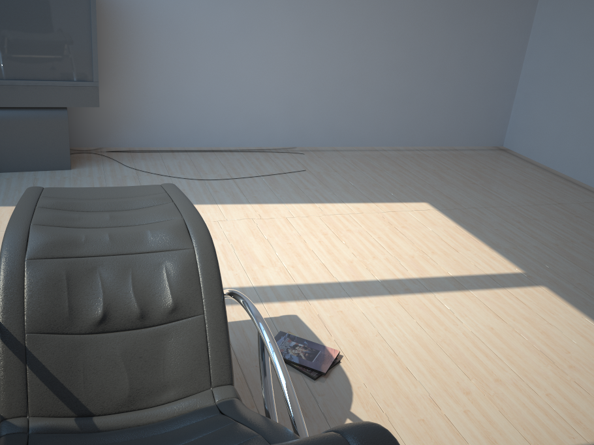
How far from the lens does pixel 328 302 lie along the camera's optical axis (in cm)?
315

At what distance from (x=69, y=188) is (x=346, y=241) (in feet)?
6.37

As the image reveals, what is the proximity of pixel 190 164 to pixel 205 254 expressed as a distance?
3077 mm

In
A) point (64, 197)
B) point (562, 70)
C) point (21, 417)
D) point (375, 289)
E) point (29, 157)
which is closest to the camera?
point (21, 417)

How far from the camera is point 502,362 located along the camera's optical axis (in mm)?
2794

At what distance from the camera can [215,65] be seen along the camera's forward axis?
516 cm

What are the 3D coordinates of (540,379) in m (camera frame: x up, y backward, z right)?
(-0.73, -2.70, 1.14)

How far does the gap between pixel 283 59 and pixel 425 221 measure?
2.10m

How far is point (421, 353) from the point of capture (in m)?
2.80

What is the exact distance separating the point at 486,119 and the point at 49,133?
4.47 meters

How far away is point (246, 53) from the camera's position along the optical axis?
5207 millimetres

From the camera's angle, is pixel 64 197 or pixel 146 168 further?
pixel 146 168

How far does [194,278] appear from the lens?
204cm

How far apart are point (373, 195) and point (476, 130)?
2268 mm

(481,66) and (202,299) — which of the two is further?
(481,66)

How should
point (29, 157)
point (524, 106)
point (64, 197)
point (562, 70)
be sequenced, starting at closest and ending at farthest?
point (64, 197) < point (29, 157) < point (562, 70) < point (524, 106)

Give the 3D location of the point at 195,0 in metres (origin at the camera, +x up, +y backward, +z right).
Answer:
(1.88, -4.88, -0.86)

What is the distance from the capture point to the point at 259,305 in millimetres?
3055

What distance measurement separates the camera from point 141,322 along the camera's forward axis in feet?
6.34

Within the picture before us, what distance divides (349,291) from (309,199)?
4.66 feet

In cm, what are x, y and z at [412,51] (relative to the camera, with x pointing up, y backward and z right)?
(171, -575, 115)

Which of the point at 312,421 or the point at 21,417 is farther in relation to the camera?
the point at 312,421

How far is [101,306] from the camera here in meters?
1.91
